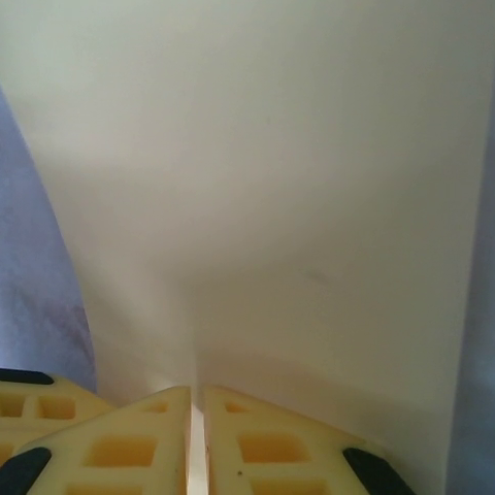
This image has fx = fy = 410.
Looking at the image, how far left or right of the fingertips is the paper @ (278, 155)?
right by 0.6 inches
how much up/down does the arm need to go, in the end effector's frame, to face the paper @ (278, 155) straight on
up by 2.2 inches
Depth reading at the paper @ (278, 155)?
2.8 inches
